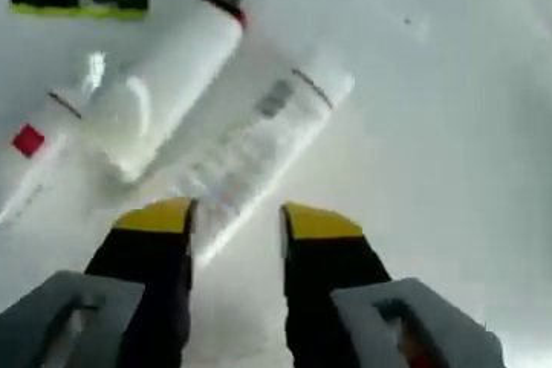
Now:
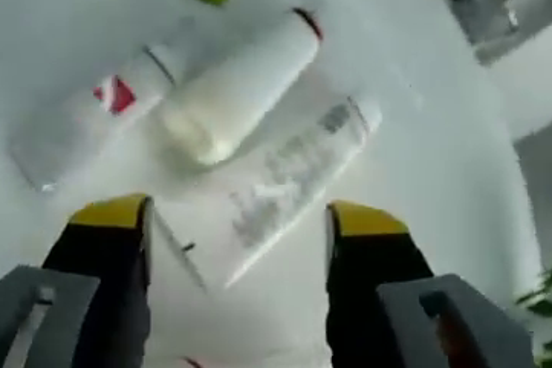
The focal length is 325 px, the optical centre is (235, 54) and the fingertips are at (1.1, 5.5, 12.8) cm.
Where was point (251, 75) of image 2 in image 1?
[151, 88]
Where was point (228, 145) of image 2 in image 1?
[137, 163]
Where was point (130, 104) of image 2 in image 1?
[41, 146]
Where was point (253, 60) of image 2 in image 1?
[152, 72]
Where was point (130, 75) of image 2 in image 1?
[37, 120]
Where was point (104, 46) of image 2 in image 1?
[32, 94]
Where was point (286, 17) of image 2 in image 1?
[193, 12]
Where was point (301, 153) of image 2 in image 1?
[233, 149]
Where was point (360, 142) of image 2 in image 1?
[318, 115]
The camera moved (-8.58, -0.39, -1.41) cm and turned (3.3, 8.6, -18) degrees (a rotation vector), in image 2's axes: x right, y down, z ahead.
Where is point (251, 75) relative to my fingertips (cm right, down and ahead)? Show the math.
In image 1: (151, 88)
Lens distortion: small
Without the rotation = (151, 88) rotated by (-3.3, -8.6, 18) degrees = (87, 72)
Parallax in x = 87 − 251 = -164 px
Pixels from centre = 87 − 235 = -148 px
Depth = (focal length × move right − pixels from centre × move ahead) / parallax = (325 × (-8.58) − (-148) × (-1.41)) / (-164) = (-2788.5 − 208.68) / (-164) = -2997.18 / (-164) = 18.3 cm
Right of the camera = (x − centre x) × depth / focal length = (251 − 235) × 18.3 / 325 = 0.9 cm
Down from the camera = (y − centre y) × depth / focal length = (75 − 54) × 18.3 / 325 = 1.2 cm
From the fingertips = (right, down, depth) − fingertips = (0.9, 1.2, 18.3) − (1.1, 5.5, 12.8) = (-0.2, -4.3, 5.5) cm
Between the fingers? no
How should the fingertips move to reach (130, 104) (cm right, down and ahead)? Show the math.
In image 1: (41, 146)
Lens distortion: too large to triangulate
Depth by eye ≈ 13.7 cm
Right of the camera ≈ -4.6 cm
Down from the camera ≈ 2.2 cm
From the fingertips = (right, down, depth) − fingertips = (-4.6, 2.2, 13.7) − (1.1, 5.5, 12.8) = (-5.7, -3.3, 0.9) cm
Between the fingers? no
